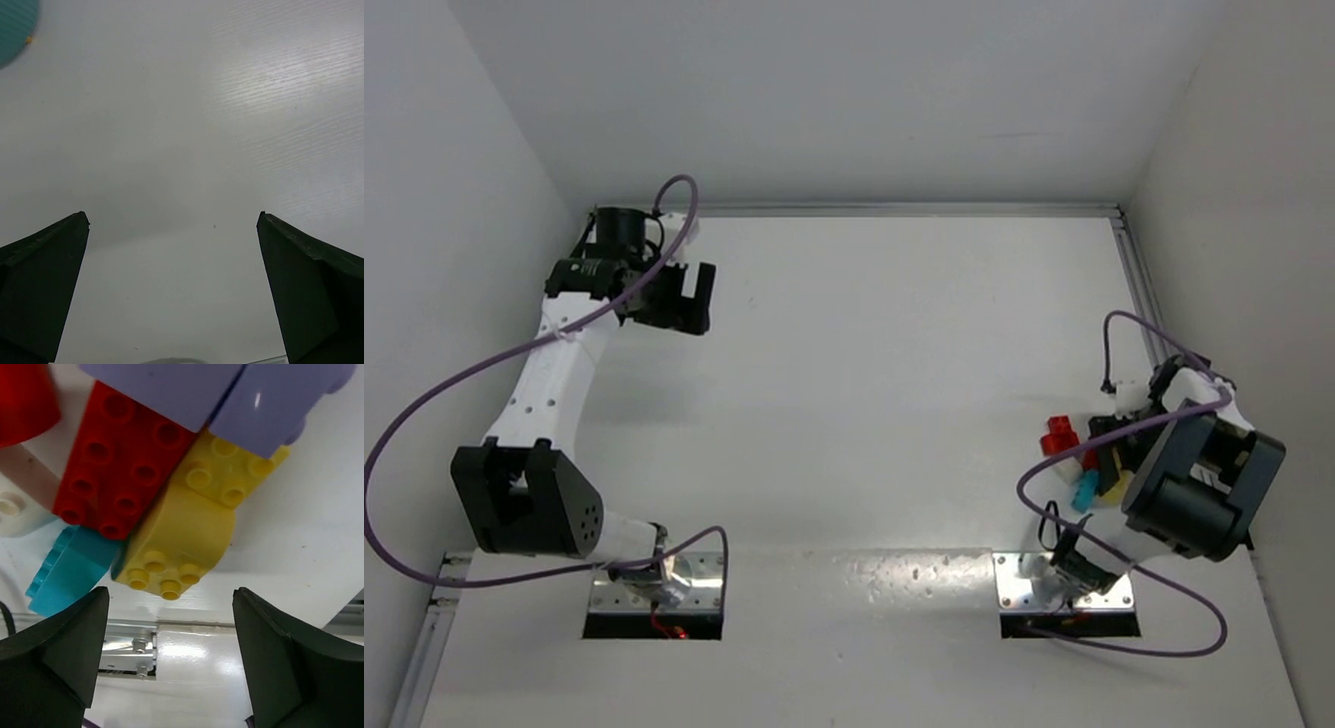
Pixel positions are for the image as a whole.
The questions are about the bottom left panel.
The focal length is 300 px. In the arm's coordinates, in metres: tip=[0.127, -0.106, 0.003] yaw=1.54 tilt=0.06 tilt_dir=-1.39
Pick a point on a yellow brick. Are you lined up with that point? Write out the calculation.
Yellow brick: at (181, 535)
Spot straight below the gripper: (172, 555)
Offset right in the picture ≈ 0.005 m
Offset up in the picture ≈ 0.048 m
Picture right, in the arm's axes = (cos(yaw), sin(yaw)) = (cos(1.54), sin(1.54)) = (0.031, 1.000)
Picture up, in the arm's axes = (-sin(yaw), cos(yaw)) = (-1.000, 0.031)
Move = offset right × picture right + offset up × picture up = 0.005 × (0.031, 1.000) + 0.048 × (-1.000, 0.031) = (-0.048, 0.006) m
New position = tip + move = (0.127, -0.106) + (-0.048, 0.006) = (0.079, -0.100) m
Distance to move = √((-0.048)² + 0.006²) = 0.048 m
Lined up (within 0.02 m)? 0.048 ≥ 0.02, so no
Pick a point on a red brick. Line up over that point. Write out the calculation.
Red brick: at (120, 462)
Spot straight below the gripper: (172, 555)
Offset right in the picture ≈ -0.016 m
Offset up in the picture ≈ 0.072 m
Picture right, in the arm's axes = (cos(yaw), sin(yaw)) = (cos(1.54), sin(1.54)) = (0.031, 1.000)
Picture up, in the arm's axes = (-sin(yaw), cos(yaw)) = (-1.000, 0.031)
Move = offset right × picture right + offset up × picture up = -0.016 × (0.031, 1.000) + 0.072 × (-1.000, 0.031) = (-0.072, -0.014) m
New position = tip + move = (0.127, -0.106) + (-0.072, -0.014) = (0.055, -0.120) m
Distance to move = √((-0.072)² + (-0.014)²) = 0.073 m
Lined up to begin with (within 0.02 m)? 0.073 ≥ 0.02, so no
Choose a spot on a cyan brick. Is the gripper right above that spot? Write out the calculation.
Cyan brick: at (71, 570)
Spot straight below the gripper: (172, 555)
Offset right in the picture ≈ -0.042 m
Offset up in the picture ≈ 0.025 m, after correcting for the viewing angle (in raw pixels, the point is below the landing spot)
Picture right, in the arm's axes = (cos(yaw), sin(yaw)) = (cos(1.54), sin(1.54)) = (0.031, 1.000)
Picture up, in the arm's axes = (-sin(yaw), cos(yaw)) = (-1.000, 0.031)
Move = offset right × picture right + offset up × picture up = -0.042 × (0.031, 1.000) + 0.025 × (-1.000, 0.031) = (-0.026, -0.041) m
New position = tip + move = (0.127, -0.106) + (-0.026, -0.041) = (0.101, -0.147) m
Distance to move = √((-0.026)² + (-0.041)²) = 0.049 m
Lined up (within 0.02 m)? 0.049 ≥ 0.02, so no
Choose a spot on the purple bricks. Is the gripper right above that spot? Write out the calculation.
Purple bricks: at (231, 394)
Spot straight below the gripper: (172, 555)
Offset right in the picture ≈ 0.015 m
Offset up in the picture ≈ 0.099 m
Picture right, in the arm's axes = (cos(yaw), sin(yaw)) = (cos(1.54), sin(1.54)) = (0.031, 1.000)
Picture up, in the arm's axes = (-sin(yaw), cos(yaw)) = (-1.000, 0.031)
Move = offset right × picture right + offset up × picture up = 0.015 × (0.031, 1.000) + 0.099 × (-1.000, 0.031) = (-0.099, 0.018) m
New position = tip + move = (0.127, -0.106) + (-0.099, 0.018) = (0.028, -0.088) m
Distance to move = √((-0.099)² + 0.018²) = 0.101 m
Lined up (within 0.02 m)? 0.101 ≥ 0.02, so no
